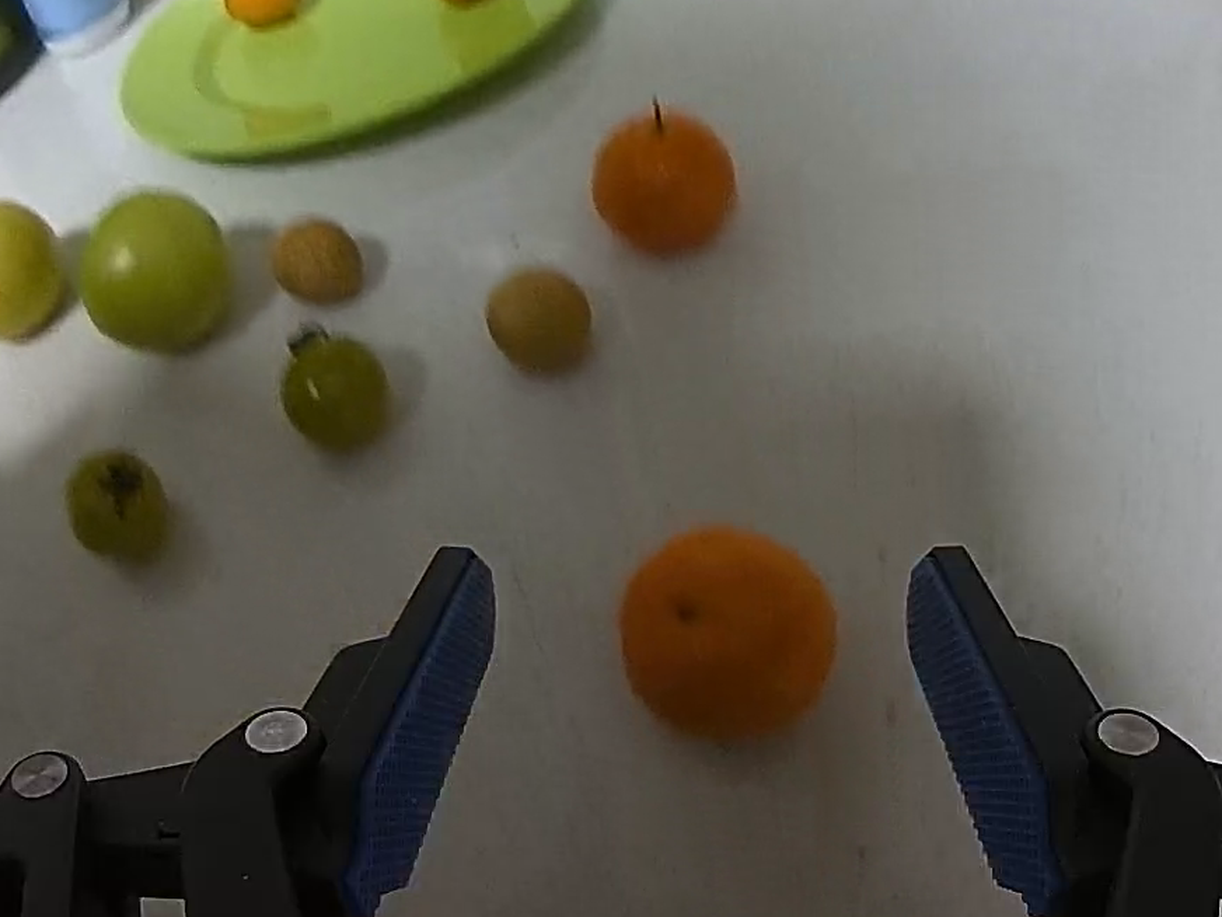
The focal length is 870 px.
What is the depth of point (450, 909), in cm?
14.3
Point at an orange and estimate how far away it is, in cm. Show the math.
Pixel: (723, 621)
Endpoints: (621, 633), (835, 633)
Apparent size = 835 − 621 = 214 px
Real size ≈ 4.0 cm
Depth = focal length × real size / apparent size = 870 × 4.0 / 214 = 16.3 cm
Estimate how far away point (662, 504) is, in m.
0.205
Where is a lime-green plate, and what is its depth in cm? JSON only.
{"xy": [373, 45], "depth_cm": 33.9}
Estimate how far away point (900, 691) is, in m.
0.172
